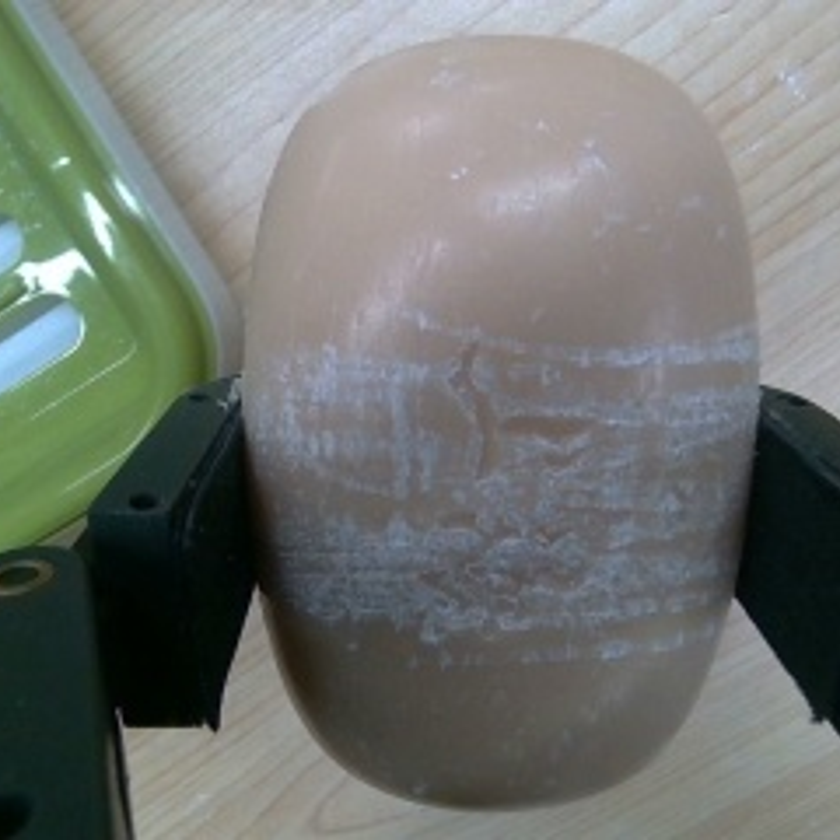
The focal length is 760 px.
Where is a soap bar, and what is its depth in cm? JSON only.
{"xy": [498, 386], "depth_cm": 6.5}
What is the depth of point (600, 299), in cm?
6.4
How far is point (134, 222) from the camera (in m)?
0.114
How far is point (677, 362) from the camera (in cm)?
6.6
